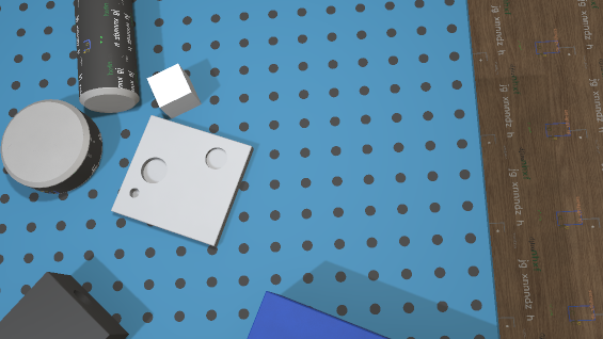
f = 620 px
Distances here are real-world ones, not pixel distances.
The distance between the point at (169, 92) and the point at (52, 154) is 119 millimeters.
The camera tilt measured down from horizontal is 74 degrees.
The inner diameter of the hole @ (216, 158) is 21 millimeters.
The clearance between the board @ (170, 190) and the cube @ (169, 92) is 4 millimeters.
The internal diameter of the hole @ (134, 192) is 9 millimeters.
